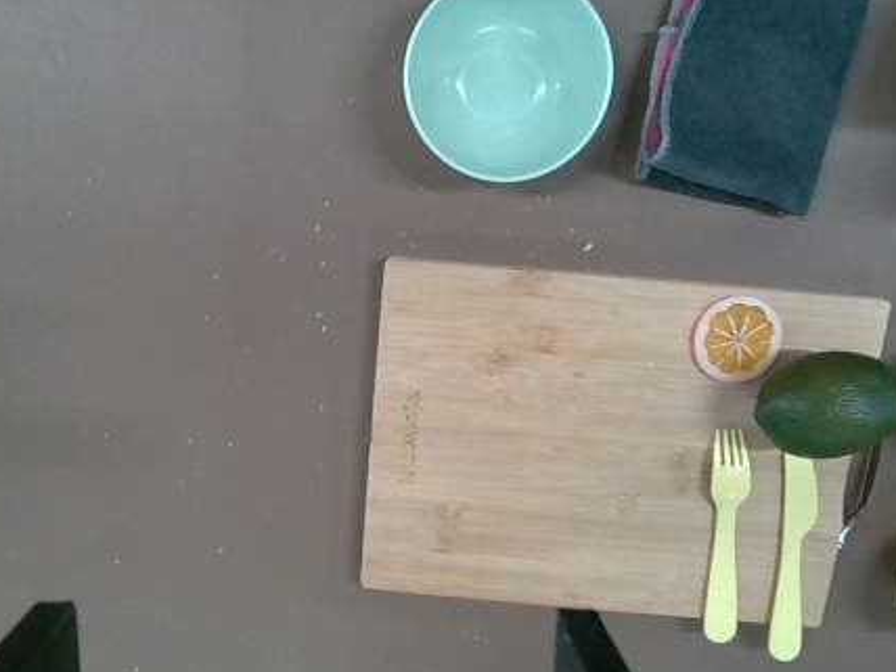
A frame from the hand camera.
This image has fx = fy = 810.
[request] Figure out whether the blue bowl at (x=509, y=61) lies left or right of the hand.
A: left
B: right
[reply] B: right
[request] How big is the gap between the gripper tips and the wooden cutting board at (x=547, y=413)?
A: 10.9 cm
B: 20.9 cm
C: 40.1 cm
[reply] C: 40.1 cm
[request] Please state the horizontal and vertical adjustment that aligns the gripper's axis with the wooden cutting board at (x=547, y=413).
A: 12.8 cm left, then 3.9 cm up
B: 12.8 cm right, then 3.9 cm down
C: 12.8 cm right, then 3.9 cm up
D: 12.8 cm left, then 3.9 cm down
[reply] B: 12.8 cm right, then 3.9 cm down
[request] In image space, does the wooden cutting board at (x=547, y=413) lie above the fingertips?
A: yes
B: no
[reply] A: yes
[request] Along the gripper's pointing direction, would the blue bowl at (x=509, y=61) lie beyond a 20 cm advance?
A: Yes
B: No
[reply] A: Yes
